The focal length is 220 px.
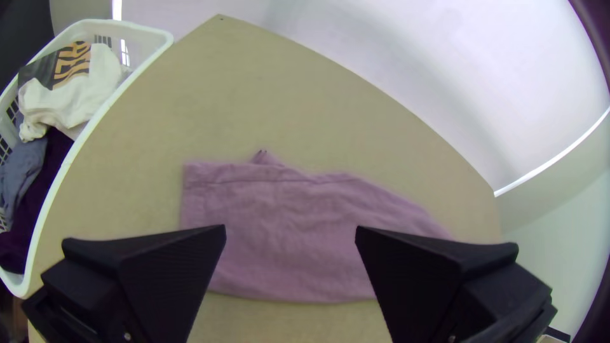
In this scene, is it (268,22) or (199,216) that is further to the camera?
(268,22)

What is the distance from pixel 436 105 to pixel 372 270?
70.3 centimetres

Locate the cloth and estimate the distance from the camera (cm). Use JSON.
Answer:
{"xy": [291, 255], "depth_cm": 24.2}

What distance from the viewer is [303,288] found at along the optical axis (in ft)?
0.754

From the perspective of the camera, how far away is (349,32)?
1.520 feet

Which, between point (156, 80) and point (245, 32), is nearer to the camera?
point (156, 80)

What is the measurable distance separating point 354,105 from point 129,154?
40.6 cm

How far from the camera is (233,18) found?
16.51 inches

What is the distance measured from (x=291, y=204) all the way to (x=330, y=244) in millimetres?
72

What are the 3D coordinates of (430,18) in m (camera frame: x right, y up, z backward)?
(0.350, 0.390, -0.352)

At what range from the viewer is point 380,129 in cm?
42.3

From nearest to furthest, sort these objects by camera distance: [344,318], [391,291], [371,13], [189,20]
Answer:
[391,291] < [344,318] < [371,13] < [189,20]

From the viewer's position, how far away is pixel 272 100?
338 mm

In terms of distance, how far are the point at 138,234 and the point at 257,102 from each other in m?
0.249

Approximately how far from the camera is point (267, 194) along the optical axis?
264 millimetres

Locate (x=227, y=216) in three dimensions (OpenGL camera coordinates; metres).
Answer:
(-0.069, -0.046, -0.234)

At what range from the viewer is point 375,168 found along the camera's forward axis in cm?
36.2

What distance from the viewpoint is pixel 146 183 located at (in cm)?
21.2
